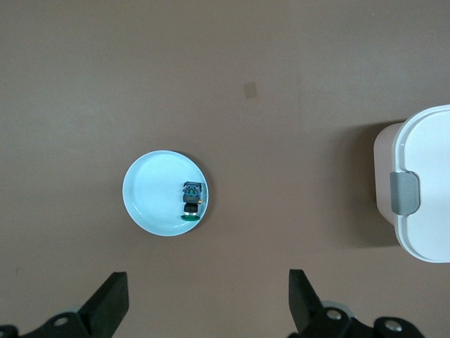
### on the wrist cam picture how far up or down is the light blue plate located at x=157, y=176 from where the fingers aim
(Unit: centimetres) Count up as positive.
1.6

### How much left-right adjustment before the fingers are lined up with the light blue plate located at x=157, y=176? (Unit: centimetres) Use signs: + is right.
-14.1

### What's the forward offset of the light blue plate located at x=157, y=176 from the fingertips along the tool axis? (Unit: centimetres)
42.3

